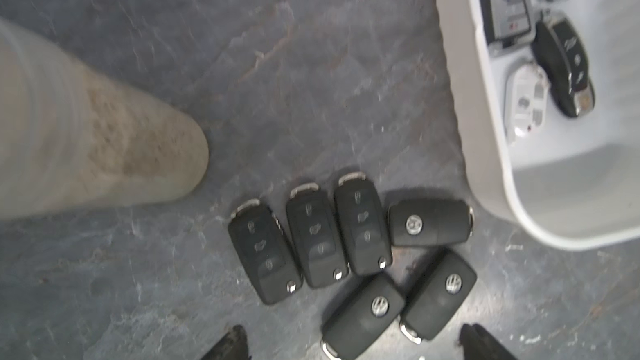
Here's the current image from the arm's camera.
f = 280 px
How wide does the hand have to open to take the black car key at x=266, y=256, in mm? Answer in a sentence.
The span of the black car key at x=266, y=256 from edge to edge is 32 millimetres.
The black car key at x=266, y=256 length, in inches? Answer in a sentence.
The longest measurement of the black car key at x=266, y=256 is around 2.7 inches.
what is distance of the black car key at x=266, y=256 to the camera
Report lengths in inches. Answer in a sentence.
The estimated depth of the black car key at x=266, y=256 from the camera is 7.4 inches.
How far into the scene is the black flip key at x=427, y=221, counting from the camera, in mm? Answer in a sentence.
The distance from the camera to the black flip key at x=427, y=221 is 202 millimetres.
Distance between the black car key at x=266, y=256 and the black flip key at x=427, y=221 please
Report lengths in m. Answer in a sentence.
The black car key at x=266, y=256 and the black flip key at x=427, y=221 are 0.117 metres apart.
